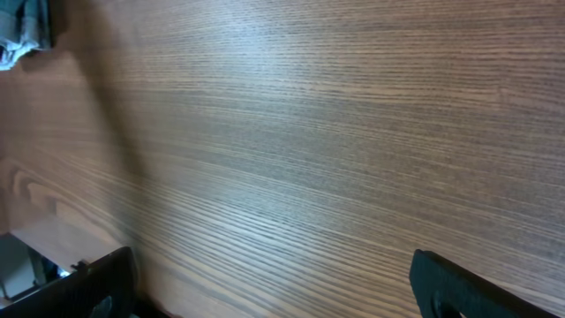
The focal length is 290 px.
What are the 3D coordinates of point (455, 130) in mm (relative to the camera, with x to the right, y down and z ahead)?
(122, -19, 198)

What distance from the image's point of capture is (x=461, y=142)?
19.7 centimetres

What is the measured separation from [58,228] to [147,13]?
0.523 meters

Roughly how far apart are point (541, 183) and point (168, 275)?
439 millimetres

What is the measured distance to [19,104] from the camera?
558 mm

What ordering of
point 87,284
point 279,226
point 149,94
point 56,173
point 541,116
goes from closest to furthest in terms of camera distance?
1. point 87,284
2. point 541,116
3. point 279,226
4. point 149,94
5. point 56,173

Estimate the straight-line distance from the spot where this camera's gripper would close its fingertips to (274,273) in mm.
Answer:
237

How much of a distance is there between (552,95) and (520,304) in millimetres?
170

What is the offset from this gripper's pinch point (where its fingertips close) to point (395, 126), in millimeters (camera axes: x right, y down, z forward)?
(88, -59, 122)

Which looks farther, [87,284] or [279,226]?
[279,226]

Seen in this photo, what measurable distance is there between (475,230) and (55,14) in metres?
0.586

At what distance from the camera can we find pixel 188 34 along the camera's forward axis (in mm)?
300

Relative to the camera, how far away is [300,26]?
0.237 m

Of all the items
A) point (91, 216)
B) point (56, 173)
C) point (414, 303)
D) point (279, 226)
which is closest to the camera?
point (414, 303)

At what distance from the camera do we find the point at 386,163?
0.226 metres

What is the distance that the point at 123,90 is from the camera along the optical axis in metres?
0.377

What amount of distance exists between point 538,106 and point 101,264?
23.6 cm

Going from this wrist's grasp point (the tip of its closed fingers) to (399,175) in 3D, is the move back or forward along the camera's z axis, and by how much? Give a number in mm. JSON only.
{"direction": "forward", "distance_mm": 128}

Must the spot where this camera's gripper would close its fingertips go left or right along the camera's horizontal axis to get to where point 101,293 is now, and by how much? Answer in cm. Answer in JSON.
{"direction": "left", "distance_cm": 4.7}

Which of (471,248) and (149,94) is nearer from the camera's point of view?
(471,248)

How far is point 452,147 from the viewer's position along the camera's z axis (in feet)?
0.659

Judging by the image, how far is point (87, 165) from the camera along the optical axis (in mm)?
471

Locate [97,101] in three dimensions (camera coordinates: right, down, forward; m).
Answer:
(-0.266, -0.083, 0.415)

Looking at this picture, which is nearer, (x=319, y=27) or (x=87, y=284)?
(x=87, y=284)

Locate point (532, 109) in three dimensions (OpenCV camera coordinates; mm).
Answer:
(156, -30, 175)

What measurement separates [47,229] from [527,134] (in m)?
0.831

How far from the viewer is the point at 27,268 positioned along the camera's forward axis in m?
1.976
